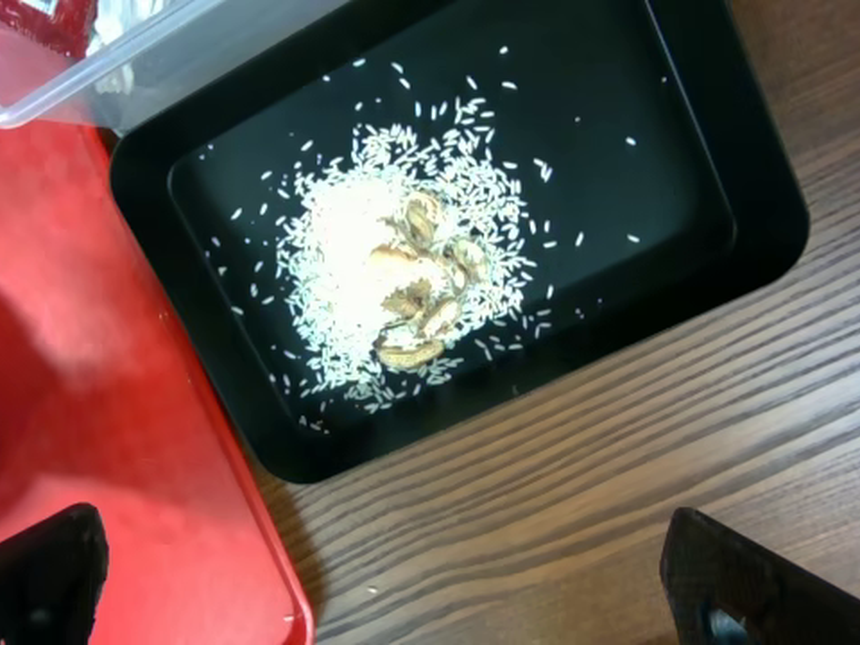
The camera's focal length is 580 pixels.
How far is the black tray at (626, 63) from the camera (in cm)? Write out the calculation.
Physical span ≈ 27.3 cm
Edges: (177, 314), (744, 59)
Span in pixels = sqrt((744 - 177)^2 + (314 - 59)^2) = 622 px
Depth = focal length * physical span / span in pixels = 580 * 27.3 / 622 = 25.5 cm
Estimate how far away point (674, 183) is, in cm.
27.7
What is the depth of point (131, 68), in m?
0.209
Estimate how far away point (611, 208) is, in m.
0.282
